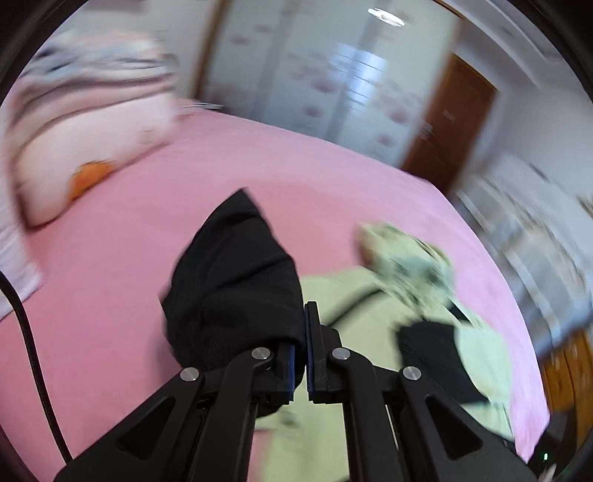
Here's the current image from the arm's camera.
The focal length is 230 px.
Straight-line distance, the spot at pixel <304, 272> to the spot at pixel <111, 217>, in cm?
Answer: 39.5
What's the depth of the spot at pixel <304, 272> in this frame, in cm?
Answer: 38.9
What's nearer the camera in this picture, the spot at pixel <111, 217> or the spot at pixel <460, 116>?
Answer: spot at pixel <111, 217>
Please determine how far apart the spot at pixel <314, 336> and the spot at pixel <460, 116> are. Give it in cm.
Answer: 311.5
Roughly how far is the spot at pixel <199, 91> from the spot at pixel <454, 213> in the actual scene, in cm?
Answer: 225.6
